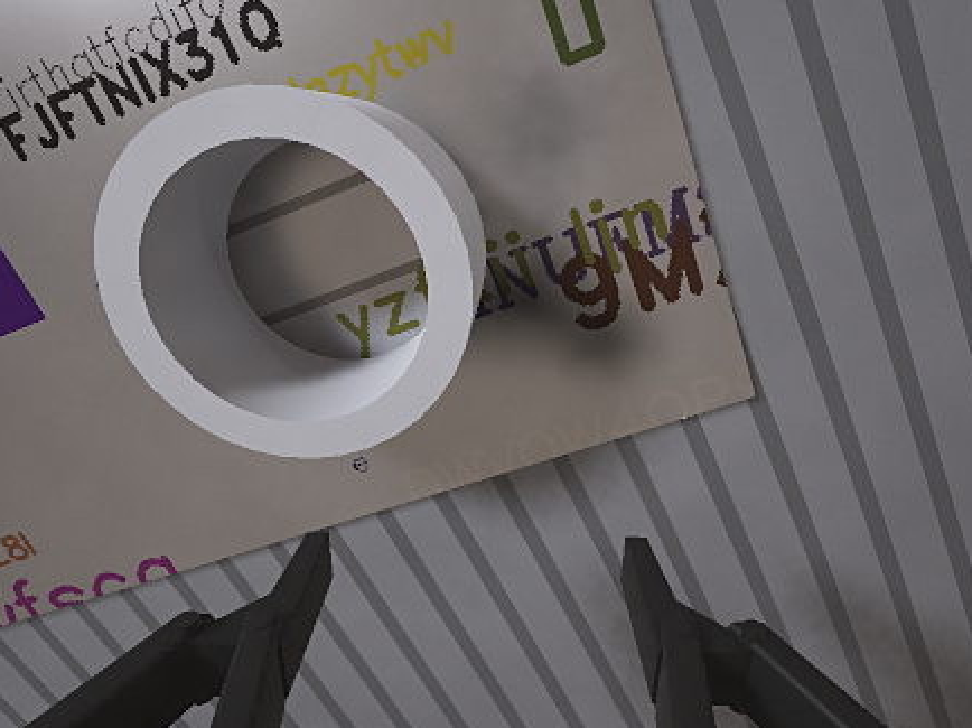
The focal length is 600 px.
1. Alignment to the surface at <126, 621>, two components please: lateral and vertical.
Move the gripper 15.9cm to the left and 10.1cm down.
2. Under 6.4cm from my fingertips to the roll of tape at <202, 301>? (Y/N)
N
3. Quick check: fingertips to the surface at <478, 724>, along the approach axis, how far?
Approx. 6.8cm.
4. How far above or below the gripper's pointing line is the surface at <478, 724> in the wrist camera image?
The surface at <478, 724> is 15.3cm down.
